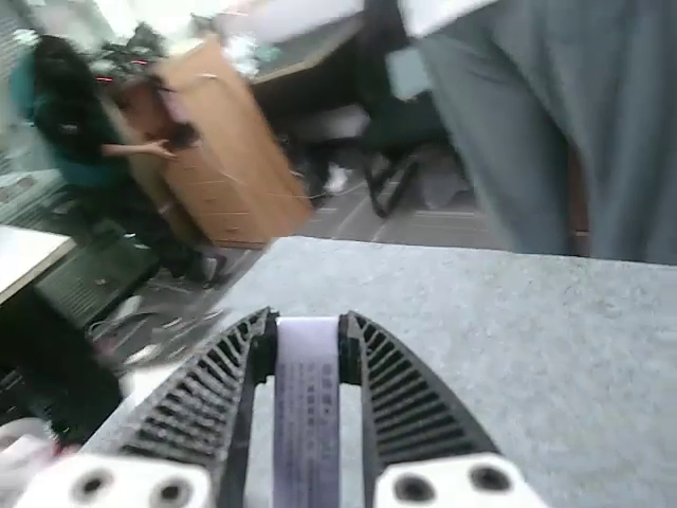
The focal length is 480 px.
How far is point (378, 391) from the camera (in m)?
0.10
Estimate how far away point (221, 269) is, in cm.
234.8
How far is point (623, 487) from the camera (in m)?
0.32
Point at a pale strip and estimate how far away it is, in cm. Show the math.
Location: (306, 412)
Edge pixels: (273, 412), (339, 412)
Span in the image = 339 − 273 = 66 px
Physical span ≈ 1.6 cm
Depth = focal length × physical span ÷ span in the image = 480 × 1.6 ÷ 66 = 11.6 cm
